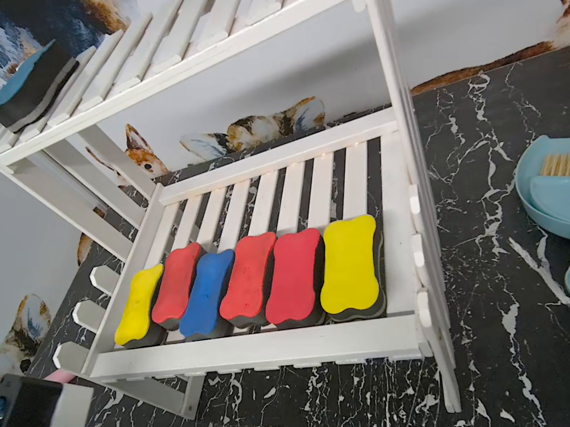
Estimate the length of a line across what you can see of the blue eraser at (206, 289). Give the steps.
Actual span ≈ 7.0 cm
Endpoints: (204, 338), (208, 253)
Apparent span = sqrt((208 - 204)^2 + (338 - 253)^2) = 85 px
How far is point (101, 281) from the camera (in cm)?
34.1
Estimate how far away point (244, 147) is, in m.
0.711
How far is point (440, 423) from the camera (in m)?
0.310
